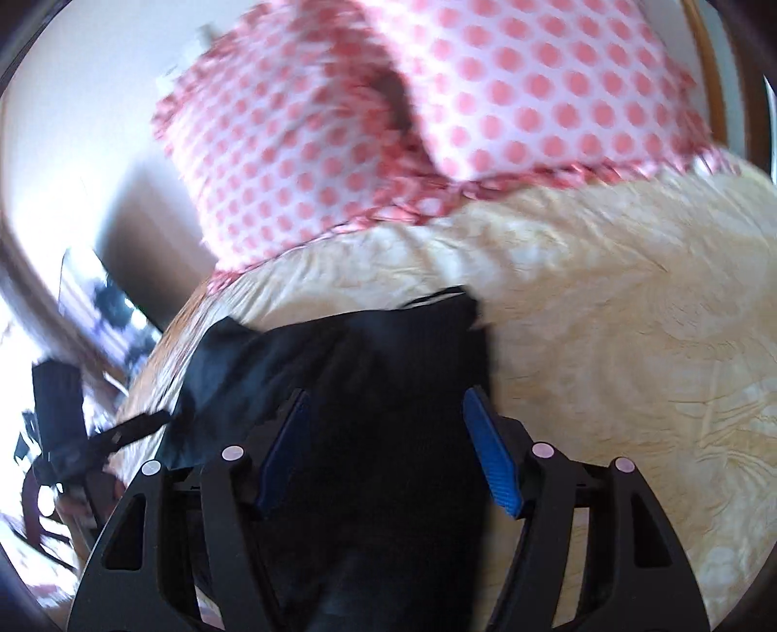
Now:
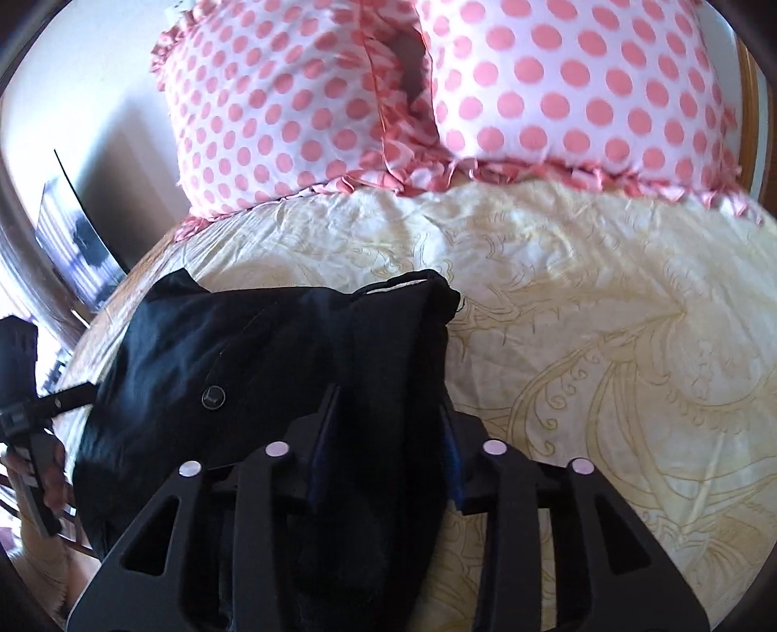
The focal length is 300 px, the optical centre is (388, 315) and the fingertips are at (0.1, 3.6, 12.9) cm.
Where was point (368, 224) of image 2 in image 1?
[392, 254]
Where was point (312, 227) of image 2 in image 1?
[343, 264]
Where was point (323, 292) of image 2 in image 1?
[373, 312]
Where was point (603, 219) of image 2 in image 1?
[588, 210]
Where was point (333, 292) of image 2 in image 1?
[381, 311]
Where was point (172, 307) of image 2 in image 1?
[236, 345]
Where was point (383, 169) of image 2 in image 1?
[394, 204]
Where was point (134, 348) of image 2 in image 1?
[199, 389]
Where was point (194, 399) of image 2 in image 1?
[271, 416]
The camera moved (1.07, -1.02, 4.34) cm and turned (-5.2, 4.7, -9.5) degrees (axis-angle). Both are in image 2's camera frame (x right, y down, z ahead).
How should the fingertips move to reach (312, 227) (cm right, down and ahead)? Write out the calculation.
Match in image 1: (343, 264)
Lens distortion: too large to triangulate
Depth ~ 29.8 cm
Right of the camera ~ -8.0 cm
Down from the camera ~ -9.3 cm
From the fingertips = (right, down, depth) - fingertips = (-8.0, -9.3, 29.8) - (0.1, 3.6, 12.9) = (-8.1, -12.9, 16.9) cm
Would closing now pinch that exact spot? no
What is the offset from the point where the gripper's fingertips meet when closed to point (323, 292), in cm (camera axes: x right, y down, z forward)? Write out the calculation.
Match in image 1: (373, 312)
Lens distortion: small
With the camera's turn undone = (373, 312) rotated by (5.2, -4.7, 9.5) degrees = (351, 280)
Shift in x = 351 - 323 = 28 px
Pixels from centre = 351 - 388 = -37 px
Depth = (focal length * move right - pixels from centre * move ahead) / shift = (300 * 1.07 - (-37) * 4.34) / 28 = (321 - (-160.58)) / 28 = 481.58 / 28 = 17.2 cm
Right of the camera = (x - centre x) * depth / focal length = (323 - 388) * 17.2 / 300 = -3.7 cm
Down from the camera = (y - centre y) * depth / focal length = (292 - 315) * 17.2 / 300 = -1.3 cm
From the fingertips = (right, down, depth) - fingertips = (-3.7, -1.3, 17.2) - (0.1, 3.6, 12.9) = (-3.8, -4.9, 4.3) cm
Would closing now pinch that exact spot? no
